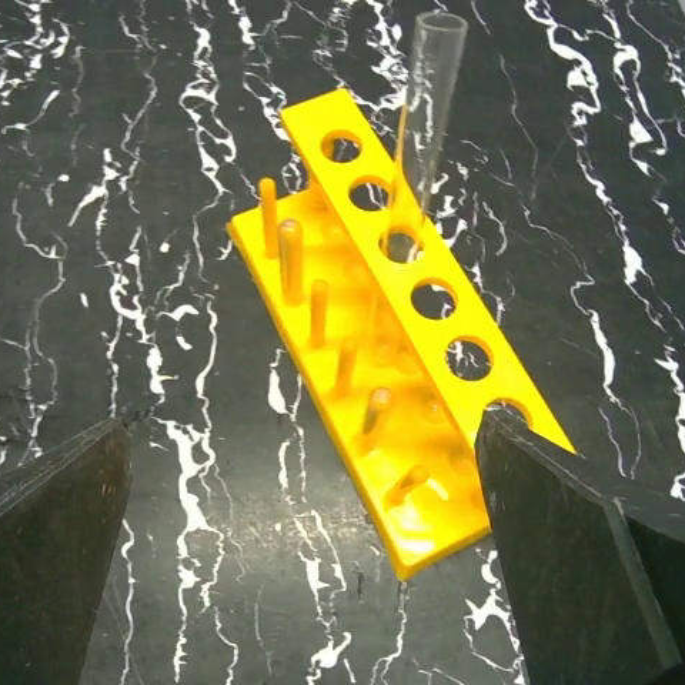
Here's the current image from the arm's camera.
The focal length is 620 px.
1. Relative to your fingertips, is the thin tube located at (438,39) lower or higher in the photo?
The thin tube located at (438,39) is higher in the photo.
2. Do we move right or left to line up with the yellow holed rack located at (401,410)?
Relative to the gripper, the yellow holed rack located at (401,410) is on the right.
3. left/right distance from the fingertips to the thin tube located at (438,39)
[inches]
Taken left-right from the claw, the thin tube located at (438,39) is located 2.2 inches to the right.
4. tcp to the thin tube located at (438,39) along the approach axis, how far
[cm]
The gripper's remaining advance to be level with the thin tube located at (438,39) is 14.8 centimetres.
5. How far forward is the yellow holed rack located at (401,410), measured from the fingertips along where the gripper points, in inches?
Only counting the approach direction, the yellow holed rack located at (401,410) is forward of the fingertip plane by 4.3 inches.
